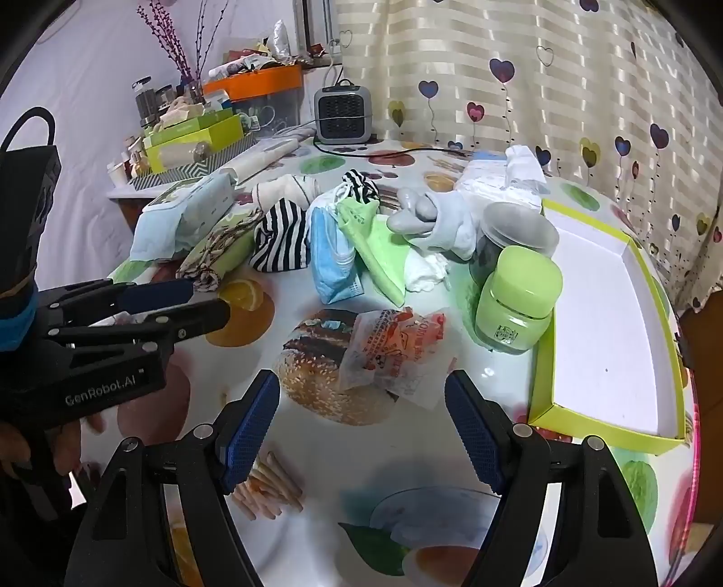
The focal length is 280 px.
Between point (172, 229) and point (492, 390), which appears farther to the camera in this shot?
point (172, 229)

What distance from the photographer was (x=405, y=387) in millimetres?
171

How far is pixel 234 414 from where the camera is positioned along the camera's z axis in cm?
7.8

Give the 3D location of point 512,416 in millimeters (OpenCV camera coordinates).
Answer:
(99, 73, 149)

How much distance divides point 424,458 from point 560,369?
12.4cm

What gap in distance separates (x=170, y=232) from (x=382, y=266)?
0.229 m

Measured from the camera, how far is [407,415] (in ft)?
0.518

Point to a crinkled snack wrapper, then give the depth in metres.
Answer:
[398, 352], 0.166 metres

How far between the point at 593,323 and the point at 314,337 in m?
0.248

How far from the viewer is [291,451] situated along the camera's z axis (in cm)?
14.5

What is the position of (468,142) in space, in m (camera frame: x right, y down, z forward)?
(0.263, -0.389, 0.555)

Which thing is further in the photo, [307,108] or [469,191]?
[307,108]

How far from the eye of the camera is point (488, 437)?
0.070 metres

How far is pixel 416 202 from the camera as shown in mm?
207

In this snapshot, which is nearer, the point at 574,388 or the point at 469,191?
the point at 574,388

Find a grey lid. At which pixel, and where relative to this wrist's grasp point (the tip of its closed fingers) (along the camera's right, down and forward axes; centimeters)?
(520, 230), offset (12.3, -9.2, 5.4)

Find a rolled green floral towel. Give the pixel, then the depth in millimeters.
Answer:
(217, 253), 224 millimeters

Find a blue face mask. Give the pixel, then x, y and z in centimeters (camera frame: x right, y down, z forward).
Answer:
[332,258], at (-1.8, -3.1, 19.0)

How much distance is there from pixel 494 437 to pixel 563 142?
73.0 centimetres

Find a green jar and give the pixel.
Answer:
(518,303)

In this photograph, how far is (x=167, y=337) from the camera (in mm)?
103

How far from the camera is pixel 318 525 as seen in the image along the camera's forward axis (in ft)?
0.372

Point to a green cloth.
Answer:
[375, 244]
